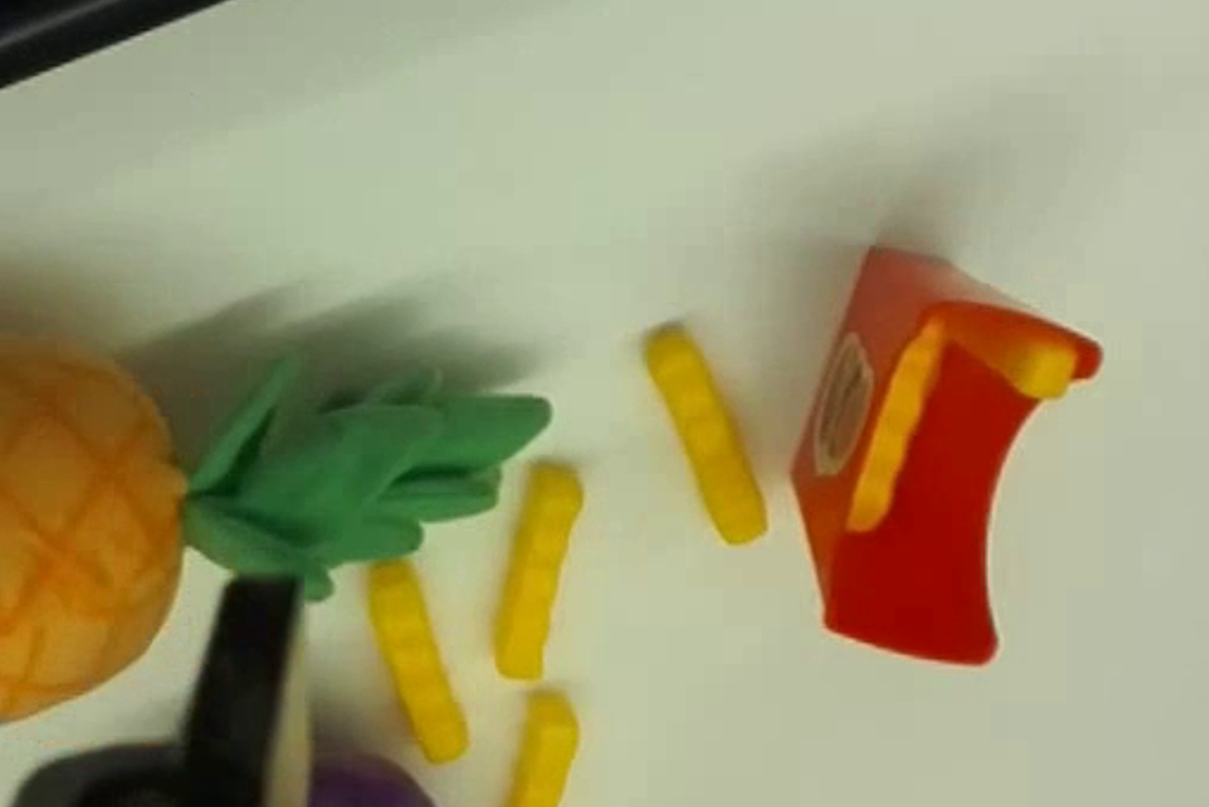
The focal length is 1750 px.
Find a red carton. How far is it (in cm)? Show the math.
Location: (946, 541)
Endpoints: (860, 640), (987, 294)
Apparent size = sqrt((987 - 860)**2 + (640 - 294)**2) = 369 px
Physical size ~ 7.6 cm
Distance = focal length * physical size / apparent size = 1750 * 7.6 / 369 = 36.0 cm
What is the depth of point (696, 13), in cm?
38.0
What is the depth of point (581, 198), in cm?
39.4
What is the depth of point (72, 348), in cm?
37.0
